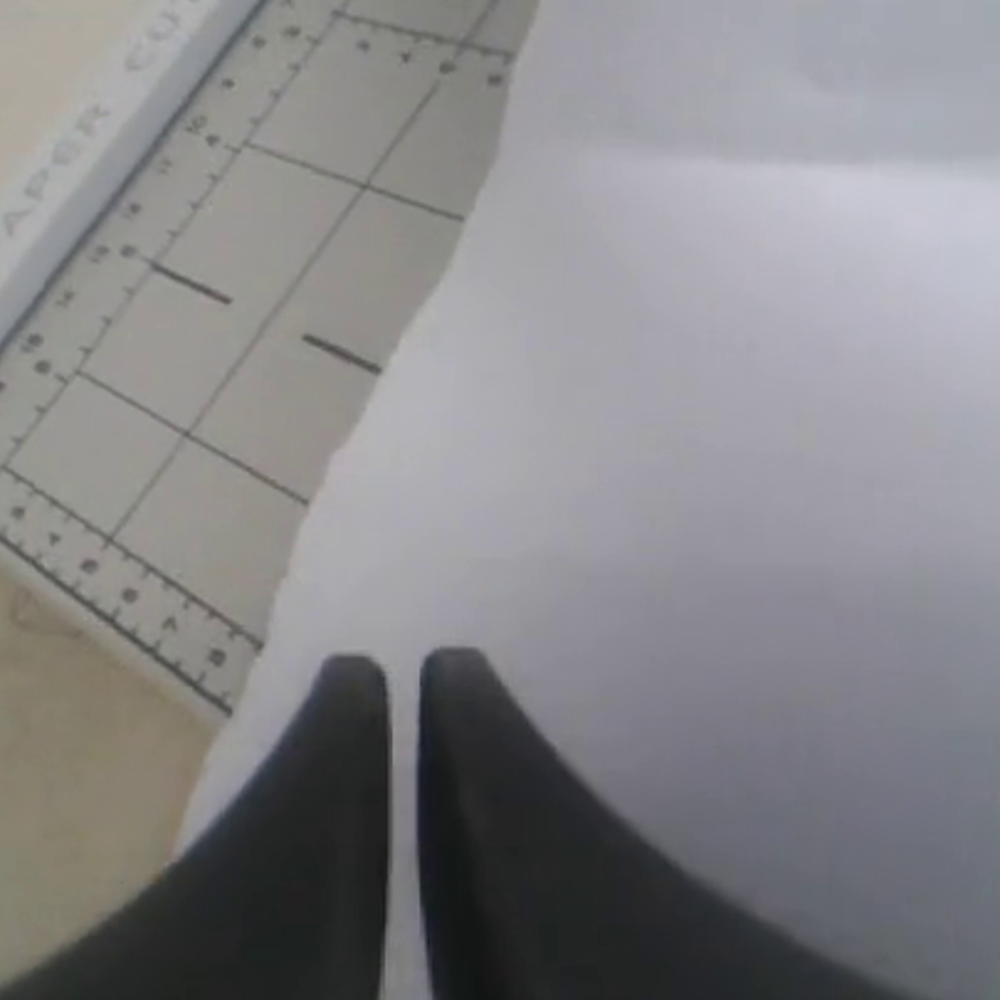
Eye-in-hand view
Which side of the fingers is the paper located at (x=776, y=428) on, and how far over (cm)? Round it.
5 centimeters right
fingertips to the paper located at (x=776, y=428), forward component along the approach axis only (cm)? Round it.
about 3 centimeters
